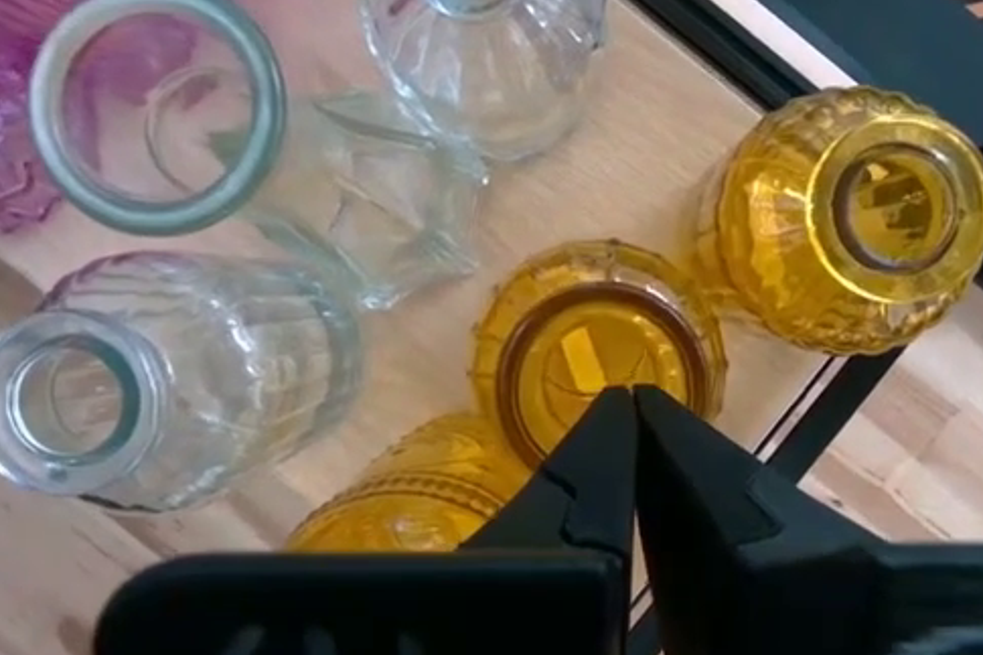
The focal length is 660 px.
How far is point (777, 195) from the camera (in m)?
0.134
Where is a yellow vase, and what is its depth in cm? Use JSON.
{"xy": [844, 222], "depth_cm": 12.7}
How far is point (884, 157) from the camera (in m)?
0.129
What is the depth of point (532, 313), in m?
0.124
